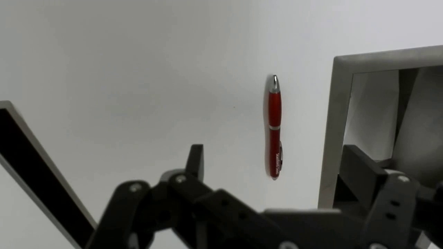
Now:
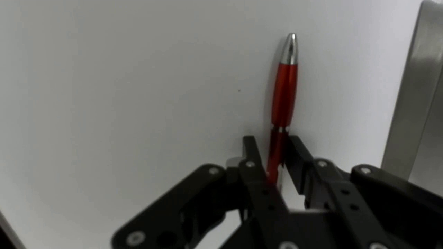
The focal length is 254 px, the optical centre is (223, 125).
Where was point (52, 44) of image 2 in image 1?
[113, 87]
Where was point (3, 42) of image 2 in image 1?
[81, 87]
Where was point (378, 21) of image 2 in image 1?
[311, 68]
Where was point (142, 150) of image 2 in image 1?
[172, 146]
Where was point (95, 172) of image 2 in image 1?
[140, 162]
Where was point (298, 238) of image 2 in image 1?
on the gripper
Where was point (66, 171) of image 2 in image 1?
[120, 163]
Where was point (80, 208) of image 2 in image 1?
hidden
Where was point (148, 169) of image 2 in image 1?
[177, 158]
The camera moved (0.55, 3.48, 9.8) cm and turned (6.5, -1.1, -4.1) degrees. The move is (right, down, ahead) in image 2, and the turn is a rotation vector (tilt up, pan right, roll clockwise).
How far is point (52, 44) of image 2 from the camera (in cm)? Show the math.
Same point in image 1: (113, 87)
Lens distortion: small
Without the rotation = (113, 87) rotated by (-6.5, 1.1, 4.1) degrees = (122, 109)
Disparity in x = 122 - 52 = 70 px
Pixels from centre = 122 - 223 = -101 px
Depth = (focal length × move right - pixels from centre × move ahead) / disparity = (254 × 0.55 - (-101) × 9.8) / 70 = (139.7 - (-989.8)) / 70 = 1129.5 / 70 = 16.1 cm
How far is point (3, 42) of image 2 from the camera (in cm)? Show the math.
Same point in image 1: (81, 87)
Lens distortion: small
Without the rotation = (81, 87) rotated by (-6.5, 1.1, 4.1) degrees = (91, 107)
Disparity in x = 91 - 3 = 88 px
Pixels from centre = 91 - 223 = -132 px
Depth = (focal length × move right - pixels from centre × move ahead) / disparity = (254 × 0.55 - (-132) × 9.8) / 88 = (139.7 - (-1293.6)) / 88 = 1433.3 / 88 = 16.3 cm
